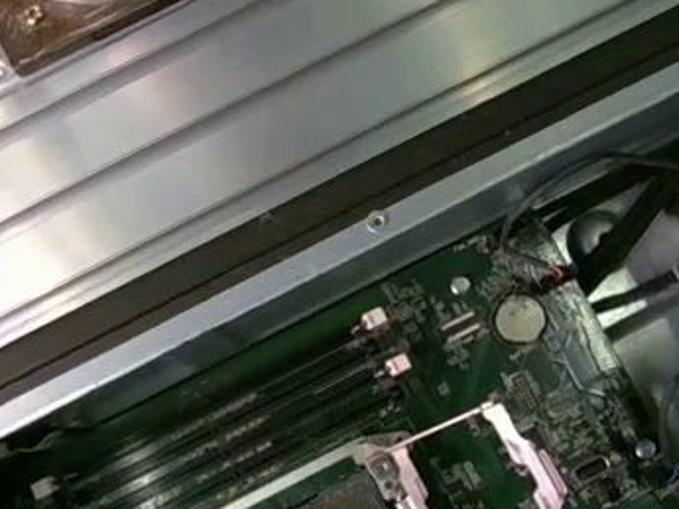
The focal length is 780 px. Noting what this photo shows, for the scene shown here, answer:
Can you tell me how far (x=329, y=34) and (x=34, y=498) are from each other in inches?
9.48

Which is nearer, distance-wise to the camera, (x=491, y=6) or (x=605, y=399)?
(x=605, y=399)

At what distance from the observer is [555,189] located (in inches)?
13.67

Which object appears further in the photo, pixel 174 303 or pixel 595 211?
pixel 595 211

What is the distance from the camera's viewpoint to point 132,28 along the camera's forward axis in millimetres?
367

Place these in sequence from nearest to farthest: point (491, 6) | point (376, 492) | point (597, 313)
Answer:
1. point (376, 492)
2. point (597, 313)
3. point (491, 6)

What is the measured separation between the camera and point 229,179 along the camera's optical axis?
0.354m

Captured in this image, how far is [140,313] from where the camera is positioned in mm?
176

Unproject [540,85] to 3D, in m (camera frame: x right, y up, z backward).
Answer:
(0.047, 0.039, -0.187)

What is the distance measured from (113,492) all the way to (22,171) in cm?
15.2

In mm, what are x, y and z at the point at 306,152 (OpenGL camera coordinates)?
(-15, 45, -355)

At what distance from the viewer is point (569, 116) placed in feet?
0.608

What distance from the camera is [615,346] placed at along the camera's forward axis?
0.337 m

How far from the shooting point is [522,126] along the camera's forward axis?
0.186 m

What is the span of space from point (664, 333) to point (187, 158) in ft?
0.735

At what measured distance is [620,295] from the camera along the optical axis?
1.125 ft

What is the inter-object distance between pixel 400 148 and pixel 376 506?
0.175m

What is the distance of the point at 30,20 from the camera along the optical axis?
362 mm

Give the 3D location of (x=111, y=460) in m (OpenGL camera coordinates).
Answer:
(-0.094, -0.085, -0.312)

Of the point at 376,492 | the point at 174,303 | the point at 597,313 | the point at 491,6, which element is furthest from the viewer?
the point at 491,6

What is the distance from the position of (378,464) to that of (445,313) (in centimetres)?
6.9

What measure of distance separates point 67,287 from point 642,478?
0.851ft

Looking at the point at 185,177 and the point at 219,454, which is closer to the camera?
the point at 219,454
